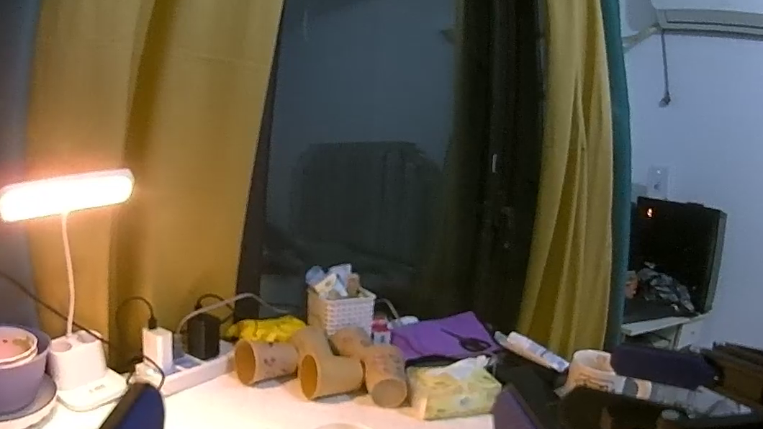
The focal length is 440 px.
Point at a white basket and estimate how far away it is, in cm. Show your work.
Location: (334, 315)
Edges: (307, 312), (373, 310)
Size in the image = √((373 - 307)² + (312 - 310)²) = 66 px
Physical size ≈ 12.2 cm
Distance = focal length · physical size / size in the image = 440 · 12.2 / 66 = 81.3 cm
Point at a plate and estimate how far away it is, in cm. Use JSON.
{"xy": [38, 409], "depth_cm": 45.2}
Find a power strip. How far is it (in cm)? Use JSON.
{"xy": [190, 371], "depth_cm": 64.3}
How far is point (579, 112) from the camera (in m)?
1.17
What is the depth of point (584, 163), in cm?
118.6
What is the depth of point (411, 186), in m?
1.24
